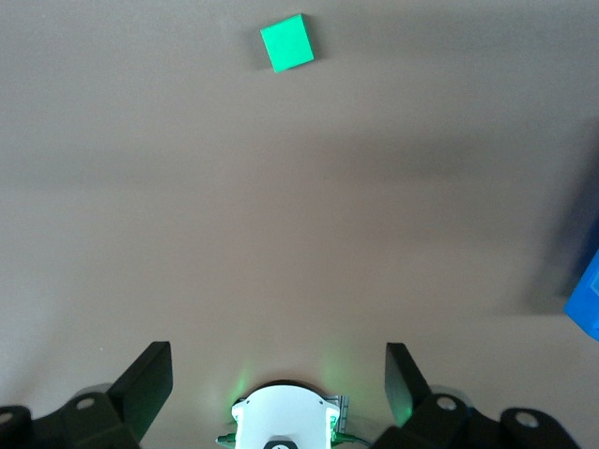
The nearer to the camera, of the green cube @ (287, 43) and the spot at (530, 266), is the green cube @ (287, 43).
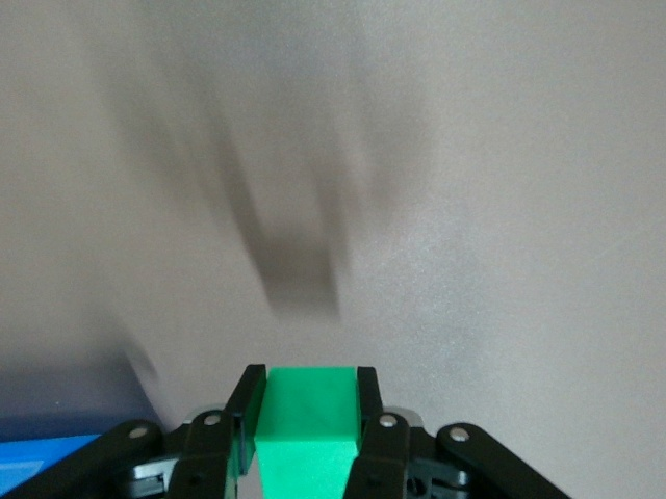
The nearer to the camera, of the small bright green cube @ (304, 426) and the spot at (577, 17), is the small bright green cube @ (304, 426).
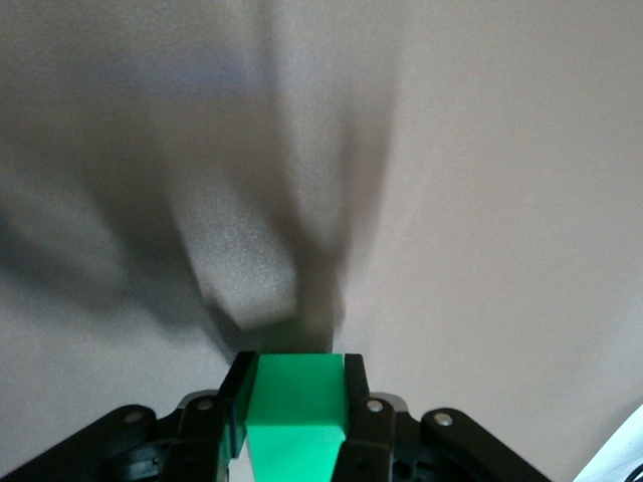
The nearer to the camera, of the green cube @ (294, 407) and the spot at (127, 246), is the spot at (127, 246).
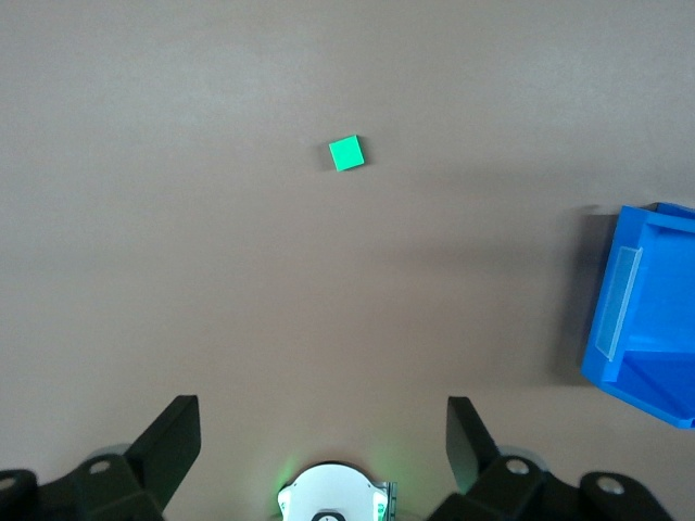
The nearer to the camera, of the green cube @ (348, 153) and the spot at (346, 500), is the green cube @ (348, 153).
